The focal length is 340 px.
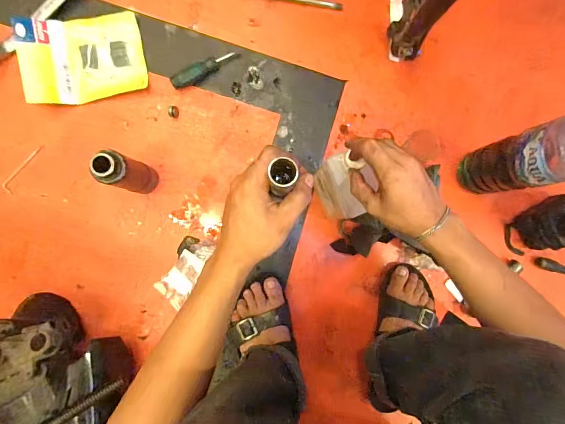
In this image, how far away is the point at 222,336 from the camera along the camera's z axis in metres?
0.346

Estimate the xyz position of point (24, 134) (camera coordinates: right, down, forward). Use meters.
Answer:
(-0.452, -0.136, 0.667)

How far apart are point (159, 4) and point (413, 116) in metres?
0.530

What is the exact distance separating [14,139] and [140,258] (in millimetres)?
301

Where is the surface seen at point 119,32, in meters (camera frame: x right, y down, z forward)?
(-0.293, -0.327, 0.674)

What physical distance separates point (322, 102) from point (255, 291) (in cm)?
38.6

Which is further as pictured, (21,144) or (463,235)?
(21,144)

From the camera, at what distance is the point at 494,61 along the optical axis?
0.666 meters

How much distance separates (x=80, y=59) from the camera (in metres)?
0.672

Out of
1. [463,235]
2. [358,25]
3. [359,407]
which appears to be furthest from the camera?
[358,25]

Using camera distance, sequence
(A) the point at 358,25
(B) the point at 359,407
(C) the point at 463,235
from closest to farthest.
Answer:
(C) the point at 463,235
(B) the point at 359,407
(A) the point at 358,25

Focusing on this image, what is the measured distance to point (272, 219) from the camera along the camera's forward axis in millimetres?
358

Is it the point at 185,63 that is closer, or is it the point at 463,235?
the point at 463,235

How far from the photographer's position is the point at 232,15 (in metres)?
0.676

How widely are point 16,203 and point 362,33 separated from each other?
0.718m

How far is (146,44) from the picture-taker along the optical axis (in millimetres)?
678

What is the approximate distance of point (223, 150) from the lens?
2.187 feet

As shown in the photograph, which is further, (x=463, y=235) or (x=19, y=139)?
(x=19, y=139)

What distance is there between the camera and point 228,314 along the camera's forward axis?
348 millimetres

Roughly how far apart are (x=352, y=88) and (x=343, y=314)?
45.0cm

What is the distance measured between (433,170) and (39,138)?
727mm

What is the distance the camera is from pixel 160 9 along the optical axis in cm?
68.1

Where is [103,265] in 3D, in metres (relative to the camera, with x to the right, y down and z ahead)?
(-0.326, 0.100, 0.672)
